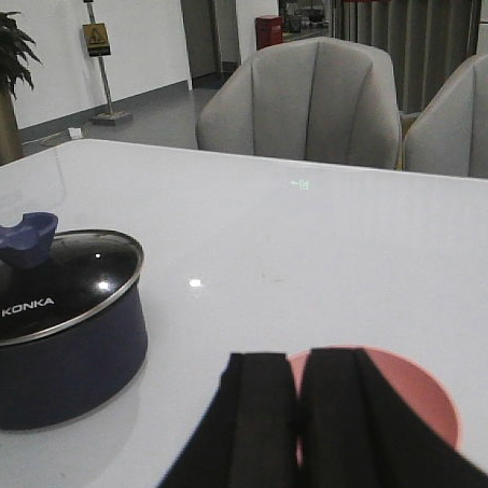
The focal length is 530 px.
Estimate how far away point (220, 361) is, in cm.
47.7
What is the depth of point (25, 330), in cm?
38.4
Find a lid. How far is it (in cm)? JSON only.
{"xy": [43, 284], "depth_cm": 42.1}
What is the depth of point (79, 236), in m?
0.512
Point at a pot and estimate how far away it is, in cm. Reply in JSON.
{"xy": [45, 336], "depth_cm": 38.1}
